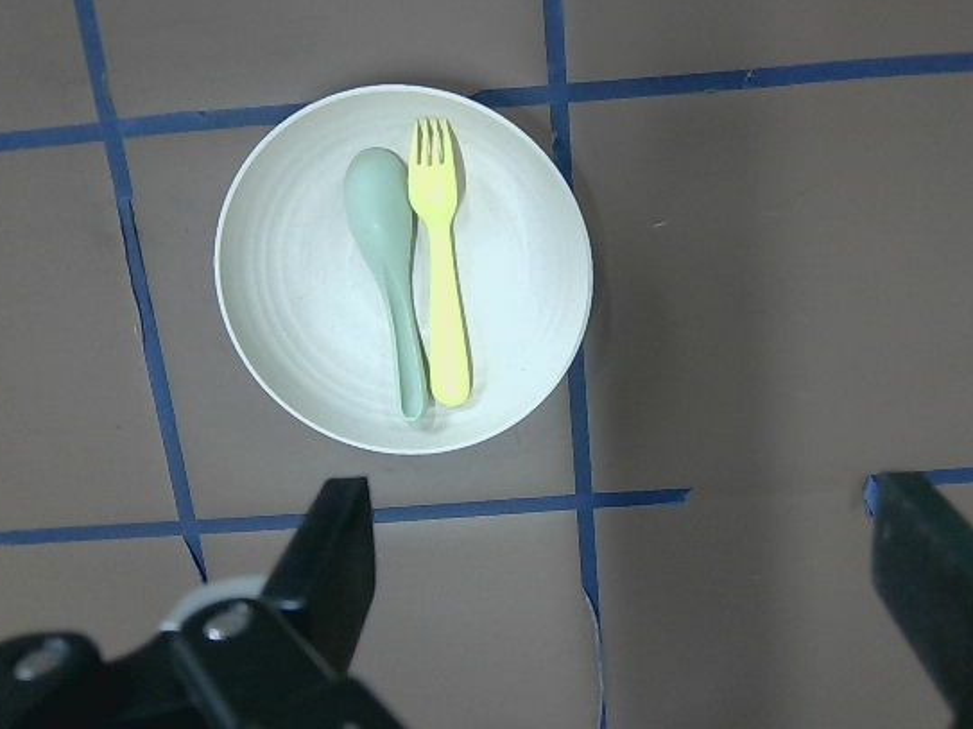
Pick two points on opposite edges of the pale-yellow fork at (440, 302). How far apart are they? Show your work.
True span ~ 15.5 cm
Edges: (432, 118), (445, 404)
Span in the image = sqrt((445 - 432)**2 + (404 - 118)**2) = 286 px
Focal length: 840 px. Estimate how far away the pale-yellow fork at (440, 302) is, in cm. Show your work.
Depth = focal length * true span / span in the image = 840 * 15.5 / 286 = 45.5 cm
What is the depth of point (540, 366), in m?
0.458
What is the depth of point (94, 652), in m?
0.096
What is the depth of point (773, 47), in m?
0.432
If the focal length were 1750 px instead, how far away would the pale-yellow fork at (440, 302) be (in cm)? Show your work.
Depth = focal length * true span / span in the image = 1750 * 15.5 / 286 = 94.8 cm
